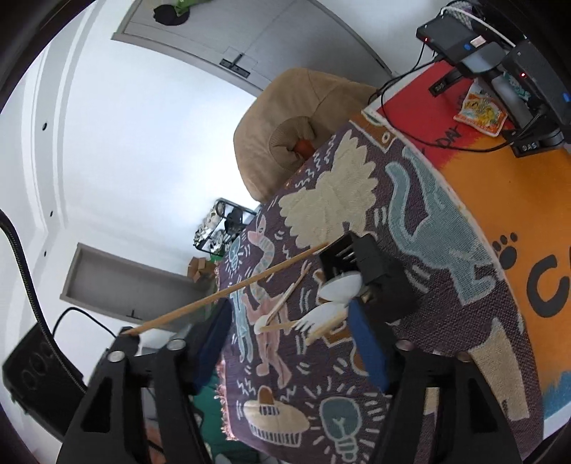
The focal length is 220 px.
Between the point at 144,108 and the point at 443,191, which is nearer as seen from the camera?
the point at 443,191

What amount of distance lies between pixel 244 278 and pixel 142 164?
1.755 metres

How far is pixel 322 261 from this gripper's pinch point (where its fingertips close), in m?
0.097

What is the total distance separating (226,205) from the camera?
208.0 cm

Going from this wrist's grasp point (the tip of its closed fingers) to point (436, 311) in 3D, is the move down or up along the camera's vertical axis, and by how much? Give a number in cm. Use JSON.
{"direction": "down", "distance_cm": 4.2}

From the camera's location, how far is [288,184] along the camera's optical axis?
1.885ft

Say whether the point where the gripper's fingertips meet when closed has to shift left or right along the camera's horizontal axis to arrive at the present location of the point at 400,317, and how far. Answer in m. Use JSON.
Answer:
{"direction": "right", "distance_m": 0.139}

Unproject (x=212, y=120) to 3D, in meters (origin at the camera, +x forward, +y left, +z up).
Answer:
(1.427, 0.590, 0.971)

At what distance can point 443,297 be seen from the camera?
20.8cm

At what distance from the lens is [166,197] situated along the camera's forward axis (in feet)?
6.337

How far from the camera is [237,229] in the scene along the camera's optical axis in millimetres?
2101

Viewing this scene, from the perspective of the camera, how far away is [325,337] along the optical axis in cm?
33.3

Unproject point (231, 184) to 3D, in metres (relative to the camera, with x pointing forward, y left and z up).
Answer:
(1.974, 0.546, 0.577)

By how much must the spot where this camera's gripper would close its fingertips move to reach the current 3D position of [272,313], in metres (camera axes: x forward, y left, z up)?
(0.319, 0.036, -0.106)

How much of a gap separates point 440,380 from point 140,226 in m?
2.785

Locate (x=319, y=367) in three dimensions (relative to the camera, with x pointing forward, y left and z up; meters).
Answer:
(0.318, -0.050, -0.199)

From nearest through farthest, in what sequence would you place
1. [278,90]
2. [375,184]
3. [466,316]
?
1. [466,316]
2. [375,184]
3. [278,90]

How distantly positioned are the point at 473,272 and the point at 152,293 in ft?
9.974

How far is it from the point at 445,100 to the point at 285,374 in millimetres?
588

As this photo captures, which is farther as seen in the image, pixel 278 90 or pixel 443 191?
pixel 278 90

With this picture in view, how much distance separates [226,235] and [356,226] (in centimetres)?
213.9

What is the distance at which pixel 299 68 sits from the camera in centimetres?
46.3

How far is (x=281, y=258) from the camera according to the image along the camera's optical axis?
19.52 inches

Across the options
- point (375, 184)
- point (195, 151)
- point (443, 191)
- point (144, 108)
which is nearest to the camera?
point (443, 191)

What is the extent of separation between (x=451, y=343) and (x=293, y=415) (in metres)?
0.302

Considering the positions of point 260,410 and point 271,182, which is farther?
point 271,182

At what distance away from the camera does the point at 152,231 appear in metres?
2.276
